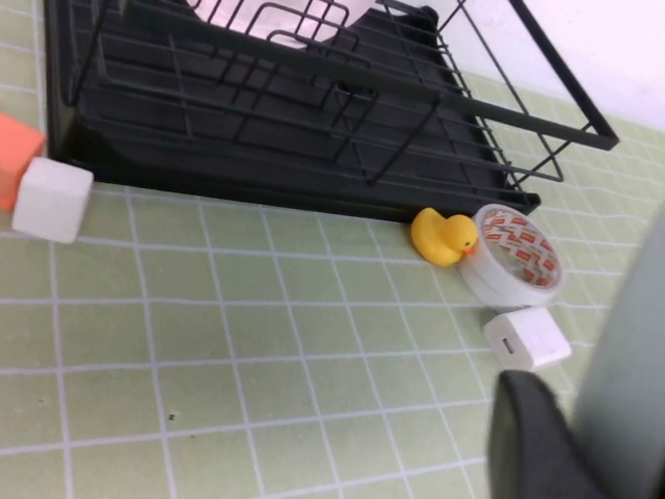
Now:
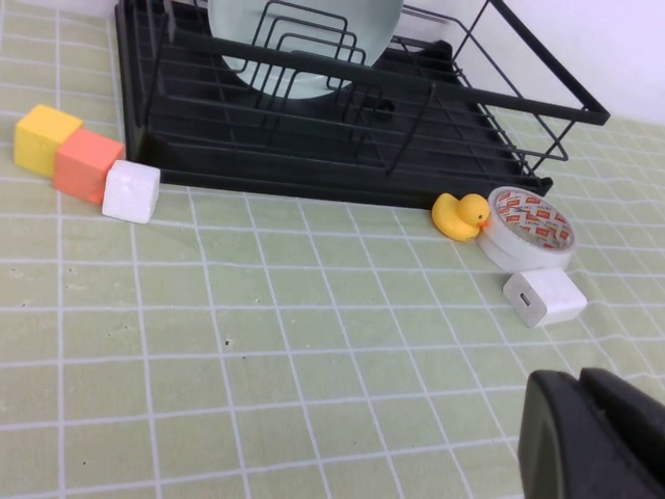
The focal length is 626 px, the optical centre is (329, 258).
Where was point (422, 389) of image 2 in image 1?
[398, 467]
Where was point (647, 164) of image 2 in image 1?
[620, 170]
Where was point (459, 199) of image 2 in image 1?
[445, 217]
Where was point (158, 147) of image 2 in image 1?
[91, 138]
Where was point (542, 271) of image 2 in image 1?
[528, 313]
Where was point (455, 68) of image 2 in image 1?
[440, 42]
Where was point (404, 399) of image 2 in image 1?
[379, 483]
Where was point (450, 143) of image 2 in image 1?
[434, 142]
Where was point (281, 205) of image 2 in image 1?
[242, 215]
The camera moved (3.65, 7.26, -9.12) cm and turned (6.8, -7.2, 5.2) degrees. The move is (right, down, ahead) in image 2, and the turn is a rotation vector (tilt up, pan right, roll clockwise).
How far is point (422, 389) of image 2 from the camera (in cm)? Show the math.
Match in image 1: (398, 467)
Lens distortion: small
Without the rotation = (398, 467) rotated by (-6.8, 7.2, -5.2) degrees = (508, 548)
Shift in y = 548 - 389 = 159 px
Pixels from centre = 548 - 258 = 290 px
Depth = (focal length × move down - pixels from centre × move ahead) / shift = (626 × 7.26 - 290 × (-9.12)) / 159 = (4544.76 - (-2644.8)) / 159 = 7189.56 / 159 = 45.2 cm
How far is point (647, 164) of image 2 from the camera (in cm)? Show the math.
Match in image 1: (620, 170)
Lens distortion: small
Without the rotation = (620, 170) rotated by (-6.8, 7.2, -5.2) degrees = (711, 210)
Shift in x = 711 - 647 = 64 px
Pixels from centre = 711 - 329 = 382 px
Depth = (focal length × move right - pixels from centre × move ahead) / shift = (626 × 3.65 - 382 × (-9.12)) / 64 = (2284.9 - (-3483.84)) / 64 = 5768.74 / 64 = 90.1 cm
